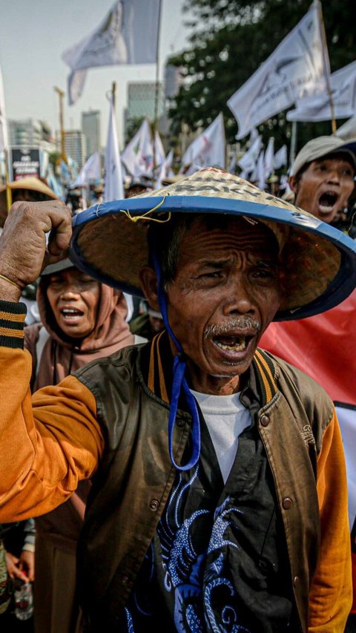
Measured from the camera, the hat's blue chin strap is 96.4 centimeters away.
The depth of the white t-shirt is 100.5 centimeters.
